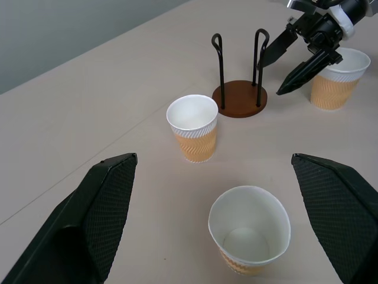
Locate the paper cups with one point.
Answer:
(194, 129)

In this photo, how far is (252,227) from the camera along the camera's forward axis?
27.1cm

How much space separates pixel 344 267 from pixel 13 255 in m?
0.39

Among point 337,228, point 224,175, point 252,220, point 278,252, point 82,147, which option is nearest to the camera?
point 337,228

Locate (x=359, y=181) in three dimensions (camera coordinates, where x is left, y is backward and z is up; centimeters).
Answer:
(-5.1, -6.9, -1.1)

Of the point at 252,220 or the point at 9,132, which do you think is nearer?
the point at 252,220

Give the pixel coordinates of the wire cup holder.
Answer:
(238,97)

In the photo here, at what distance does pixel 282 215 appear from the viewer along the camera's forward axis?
0.21 metres

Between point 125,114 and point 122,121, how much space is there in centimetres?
2.4

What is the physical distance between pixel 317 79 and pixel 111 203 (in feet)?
1.30

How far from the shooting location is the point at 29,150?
44.9cm

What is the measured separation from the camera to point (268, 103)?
432 millimetres

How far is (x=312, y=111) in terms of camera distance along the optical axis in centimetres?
40.1

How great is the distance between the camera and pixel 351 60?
36.3 cm

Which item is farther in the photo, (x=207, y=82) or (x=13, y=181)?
(x=207, y=82)

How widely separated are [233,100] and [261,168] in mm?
156

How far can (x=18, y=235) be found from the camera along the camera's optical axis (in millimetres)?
329

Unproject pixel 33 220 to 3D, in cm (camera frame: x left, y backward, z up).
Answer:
(23.2, -34.1, -11.5)

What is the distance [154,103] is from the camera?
0.48 m
